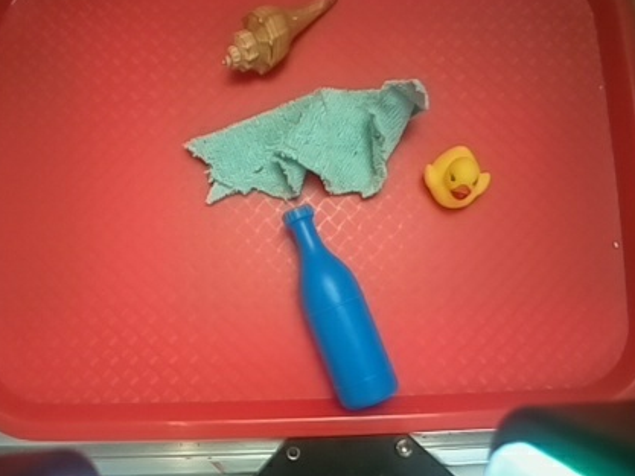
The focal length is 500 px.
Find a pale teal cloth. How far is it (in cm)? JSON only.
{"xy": [311, 137], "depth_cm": 27.3}
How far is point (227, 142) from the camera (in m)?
0.279
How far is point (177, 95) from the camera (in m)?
0.288
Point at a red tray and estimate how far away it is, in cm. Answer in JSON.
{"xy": [0, 234], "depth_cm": 28.1}
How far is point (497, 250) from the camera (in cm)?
28.6
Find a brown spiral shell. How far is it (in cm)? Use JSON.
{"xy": [271, 37], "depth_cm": 26.5}
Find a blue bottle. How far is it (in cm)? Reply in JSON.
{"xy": [337, 306], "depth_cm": 25.3}
